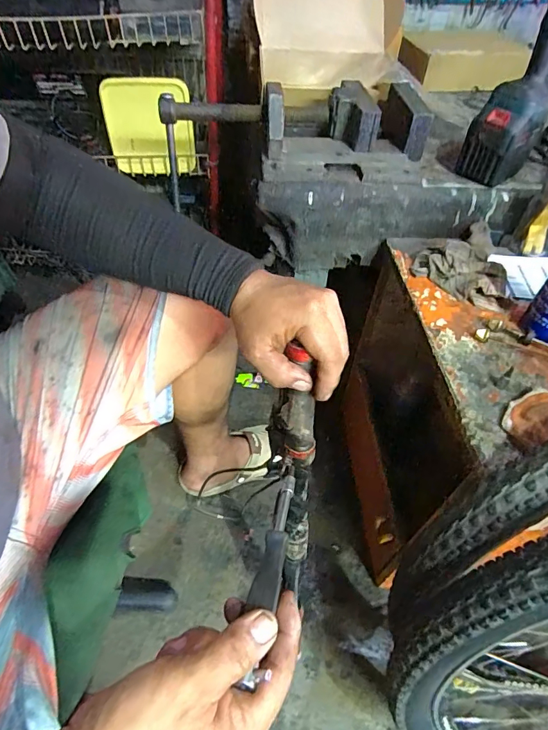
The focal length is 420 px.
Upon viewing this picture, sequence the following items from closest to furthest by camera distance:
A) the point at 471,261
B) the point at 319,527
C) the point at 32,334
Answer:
the point at 32,334 → the point at 471,261 → the point at 319,527

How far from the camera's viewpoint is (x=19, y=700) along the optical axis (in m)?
0.32

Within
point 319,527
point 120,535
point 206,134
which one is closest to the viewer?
point 120,535

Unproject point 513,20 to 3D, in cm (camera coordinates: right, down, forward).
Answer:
(60.1, -86.5, 105.9)

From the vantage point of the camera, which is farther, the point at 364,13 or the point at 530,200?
the point at 364,13

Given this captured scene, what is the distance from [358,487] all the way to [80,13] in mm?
1088

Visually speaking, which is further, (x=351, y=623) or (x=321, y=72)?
(x=321, y=72)

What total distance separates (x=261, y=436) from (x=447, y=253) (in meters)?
0.51

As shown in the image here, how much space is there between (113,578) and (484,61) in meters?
1.21

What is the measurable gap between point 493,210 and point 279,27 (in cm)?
62.8

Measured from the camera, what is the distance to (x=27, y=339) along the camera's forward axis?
465 millimetres

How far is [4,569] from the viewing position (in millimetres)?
371

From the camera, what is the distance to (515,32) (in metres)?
1.09

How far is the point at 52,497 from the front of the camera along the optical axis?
424mm

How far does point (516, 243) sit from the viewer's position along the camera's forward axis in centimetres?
69.1

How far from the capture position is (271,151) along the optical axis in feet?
2.15

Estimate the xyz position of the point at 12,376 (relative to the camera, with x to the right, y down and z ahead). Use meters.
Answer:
(-0.280, 0.013, 0.451)

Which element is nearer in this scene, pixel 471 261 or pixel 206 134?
pixel 471 261

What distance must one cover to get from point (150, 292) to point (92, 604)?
36.9 cm

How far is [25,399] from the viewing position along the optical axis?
0.44m

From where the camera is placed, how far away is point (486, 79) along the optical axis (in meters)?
0.95

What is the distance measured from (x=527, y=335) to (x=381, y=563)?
1.618 ft

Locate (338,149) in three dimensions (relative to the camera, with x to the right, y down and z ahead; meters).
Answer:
(0.102, -0.342, 0.669)
